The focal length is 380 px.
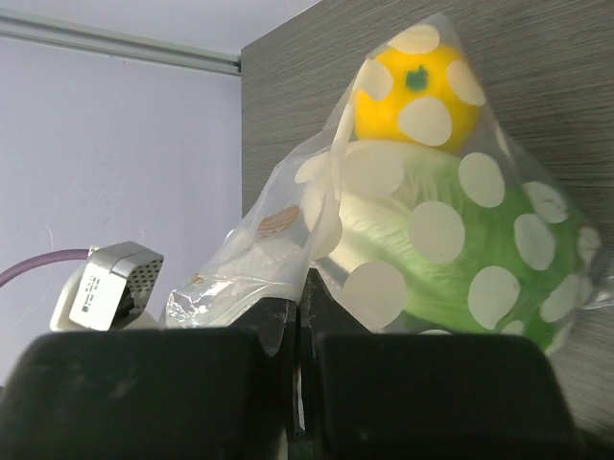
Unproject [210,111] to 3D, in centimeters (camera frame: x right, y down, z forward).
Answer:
(-18.3, -22.0, 70.0)

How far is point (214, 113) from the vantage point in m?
0.70

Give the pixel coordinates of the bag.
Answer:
(432, 230)

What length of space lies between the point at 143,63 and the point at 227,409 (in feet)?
2.35

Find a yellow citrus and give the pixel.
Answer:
(414, 96)

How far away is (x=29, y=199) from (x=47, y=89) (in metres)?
0.17

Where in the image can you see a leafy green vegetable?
(480, 259)

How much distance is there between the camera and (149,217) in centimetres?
66.5

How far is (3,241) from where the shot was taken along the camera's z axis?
55.4 centimetres

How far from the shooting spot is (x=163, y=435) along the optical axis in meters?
0.03

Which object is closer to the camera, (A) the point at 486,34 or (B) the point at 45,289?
(A) the point at 486,34

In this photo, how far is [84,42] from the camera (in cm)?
56.2

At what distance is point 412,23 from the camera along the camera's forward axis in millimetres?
343

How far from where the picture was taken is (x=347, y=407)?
31mm

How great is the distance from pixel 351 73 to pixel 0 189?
1.730ft

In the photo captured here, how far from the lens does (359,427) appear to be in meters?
0.03

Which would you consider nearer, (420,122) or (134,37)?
(420,122)

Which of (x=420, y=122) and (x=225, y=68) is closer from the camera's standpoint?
(x=420, y=122)

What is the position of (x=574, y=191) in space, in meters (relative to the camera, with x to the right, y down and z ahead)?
(0.177, -0.025, 0.247)

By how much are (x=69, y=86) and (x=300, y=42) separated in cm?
36.8
